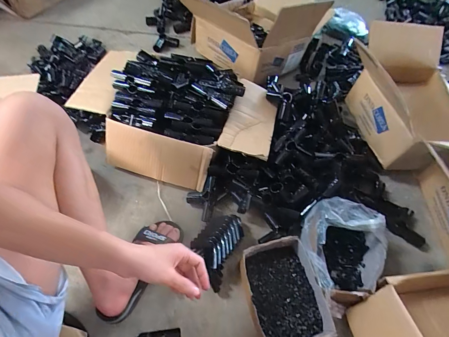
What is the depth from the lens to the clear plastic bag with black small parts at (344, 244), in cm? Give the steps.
Edge pixels: (344, 198), (344, 290)
Real size across the view ≈ 22.1 cm
Size in the image = 290 - 198 = 92 px
Focal length ≈ 280 px
Depth = focal length * real size / size in the image = 280 * 22.1 / 92 = 67.3 cm
